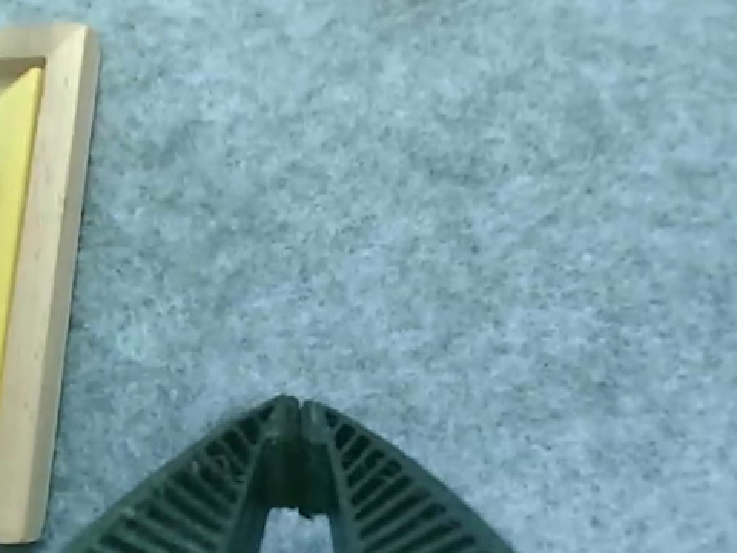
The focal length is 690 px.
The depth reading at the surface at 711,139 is 154 millimeters.
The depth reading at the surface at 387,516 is 97 millimeters.
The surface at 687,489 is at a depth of 136 millimeters.
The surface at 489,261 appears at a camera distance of 152 millimeters.
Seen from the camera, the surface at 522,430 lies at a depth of 142 millimeters.
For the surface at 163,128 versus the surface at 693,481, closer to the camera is the surface at 693,481.
